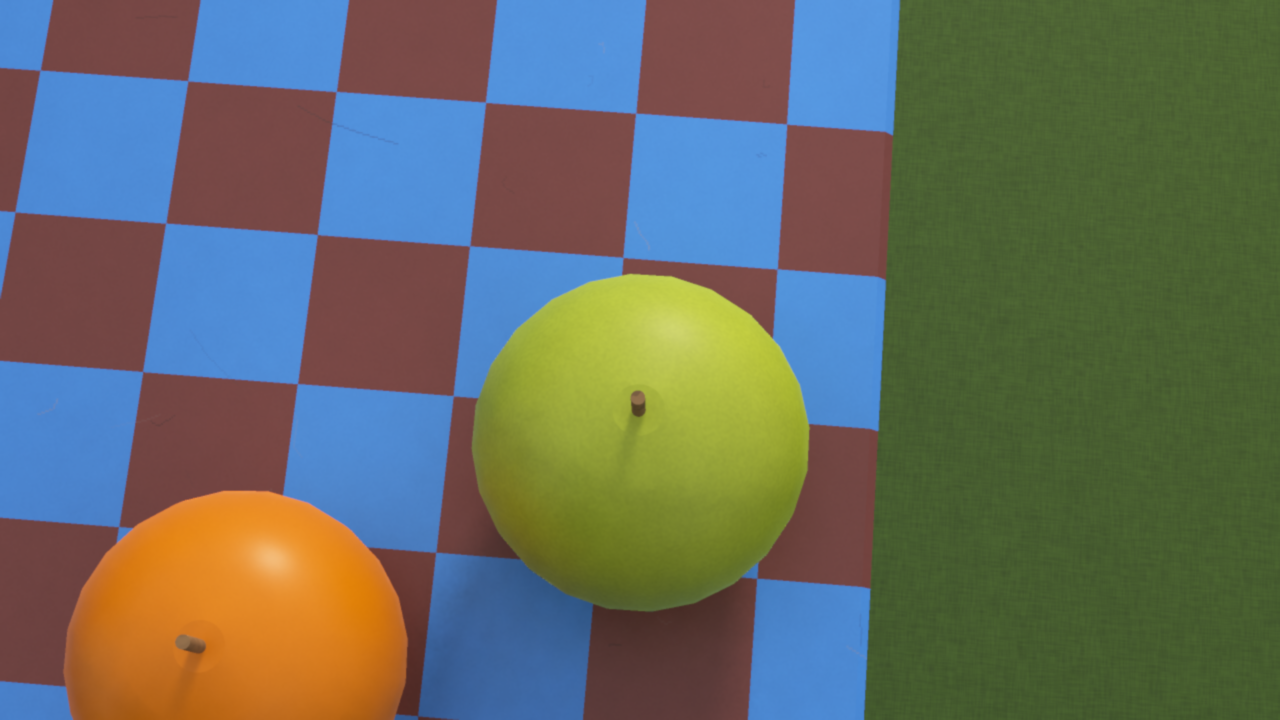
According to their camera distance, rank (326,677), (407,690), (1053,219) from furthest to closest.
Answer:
(1053,219) → (407,690) → (326,677)

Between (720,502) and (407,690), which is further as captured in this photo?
(407,690)

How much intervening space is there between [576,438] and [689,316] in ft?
0.102

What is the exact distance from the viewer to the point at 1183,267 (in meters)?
1.270

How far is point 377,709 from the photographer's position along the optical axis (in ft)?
1.006

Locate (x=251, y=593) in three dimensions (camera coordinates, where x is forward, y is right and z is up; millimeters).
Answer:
(294, -67, -41)

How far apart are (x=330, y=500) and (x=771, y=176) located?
0.118m

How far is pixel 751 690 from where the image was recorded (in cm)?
34.4

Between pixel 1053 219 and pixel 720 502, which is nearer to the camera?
pixel 720 502

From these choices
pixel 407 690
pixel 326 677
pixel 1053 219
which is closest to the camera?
pixel 326 677

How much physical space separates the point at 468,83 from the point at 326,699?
5.74 inches

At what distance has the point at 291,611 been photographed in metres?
0.295

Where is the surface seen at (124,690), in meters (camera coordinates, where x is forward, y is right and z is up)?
(0.292, -0.089, -0.057)

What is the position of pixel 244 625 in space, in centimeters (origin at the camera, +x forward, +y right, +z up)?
(29.2, -6.8, -4.6)

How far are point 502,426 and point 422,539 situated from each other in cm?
5.6

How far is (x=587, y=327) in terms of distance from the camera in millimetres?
306

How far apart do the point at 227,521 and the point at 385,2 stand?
13.5 cm

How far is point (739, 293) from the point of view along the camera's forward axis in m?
0.364

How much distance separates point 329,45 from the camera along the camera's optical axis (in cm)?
37.9

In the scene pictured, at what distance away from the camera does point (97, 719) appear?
29.6 cm

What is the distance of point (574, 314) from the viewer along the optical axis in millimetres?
310

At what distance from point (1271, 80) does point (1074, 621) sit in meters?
0.449

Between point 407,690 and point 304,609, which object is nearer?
point 304,609
